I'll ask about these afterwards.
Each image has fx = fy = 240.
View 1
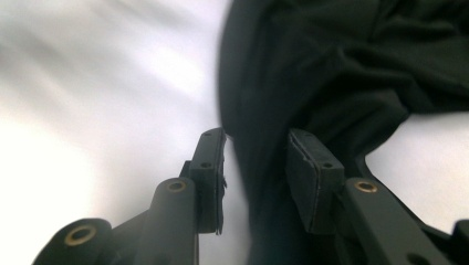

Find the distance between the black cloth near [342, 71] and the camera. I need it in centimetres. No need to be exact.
15

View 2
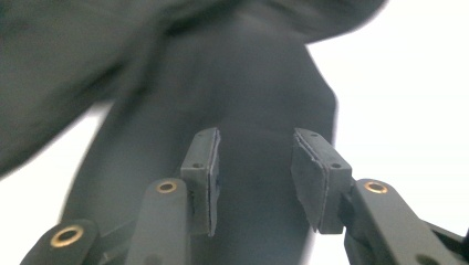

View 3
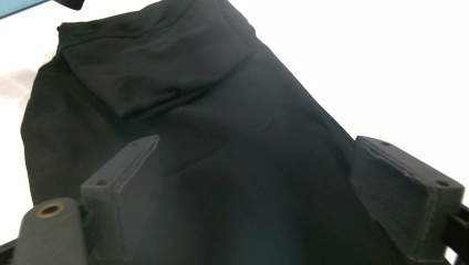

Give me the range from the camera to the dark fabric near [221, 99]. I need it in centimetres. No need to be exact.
19

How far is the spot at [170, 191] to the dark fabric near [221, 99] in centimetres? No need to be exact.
8

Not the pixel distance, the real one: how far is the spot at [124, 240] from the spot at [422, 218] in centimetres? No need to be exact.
8

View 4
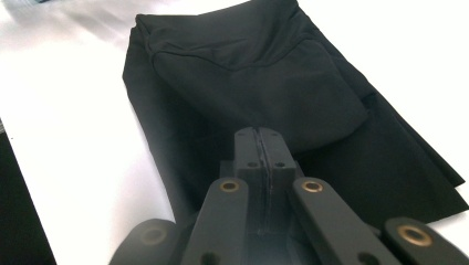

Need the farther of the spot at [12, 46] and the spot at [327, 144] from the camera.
spot at [12, 46]

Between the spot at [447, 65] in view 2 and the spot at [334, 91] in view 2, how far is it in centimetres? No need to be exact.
11

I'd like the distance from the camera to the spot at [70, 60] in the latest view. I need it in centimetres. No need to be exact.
26

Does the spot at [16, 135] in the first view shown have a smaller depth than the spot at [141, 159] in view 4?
yes

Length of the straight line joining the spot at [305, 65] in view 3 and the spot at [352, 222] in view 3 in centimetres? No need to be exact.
14

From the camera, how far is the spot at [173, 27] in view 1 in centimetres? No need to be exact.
19

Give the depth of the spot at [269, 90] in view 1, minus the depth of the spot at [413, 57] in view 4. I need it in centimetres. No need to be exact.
-9

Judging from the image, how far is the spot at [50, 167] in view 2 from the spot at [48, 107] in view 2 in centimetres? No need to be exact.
5

